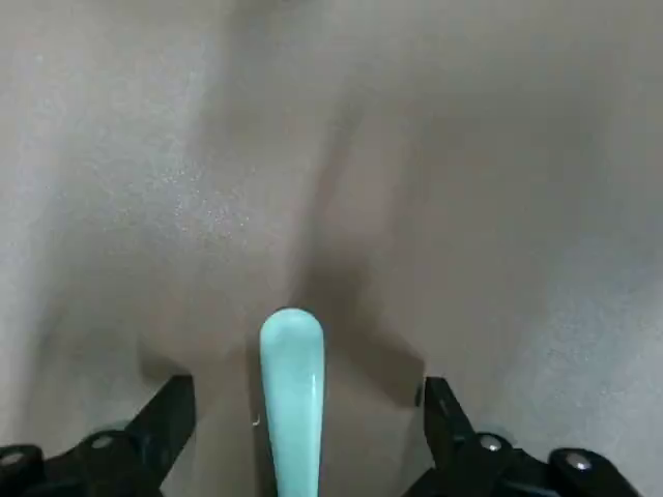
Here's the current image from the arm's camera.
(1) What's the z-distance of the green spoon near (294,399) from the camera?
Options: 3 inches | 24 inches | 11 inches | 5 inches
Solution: 5 inches
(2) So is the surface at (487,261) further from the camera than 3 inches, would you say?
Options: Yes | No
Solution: Yes
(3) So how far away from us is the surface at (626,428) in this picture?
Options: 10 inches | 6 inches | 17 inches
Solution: 6 inches
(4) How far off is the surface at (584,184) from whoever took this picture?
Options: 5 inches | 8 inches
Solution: 5 inches
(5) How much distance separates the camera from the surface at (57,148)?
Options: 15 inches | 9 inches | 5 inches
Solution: 5 inches
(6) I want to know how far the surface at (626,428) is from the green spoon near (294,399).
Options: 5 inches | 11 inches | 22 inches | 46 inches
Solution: 5 inches
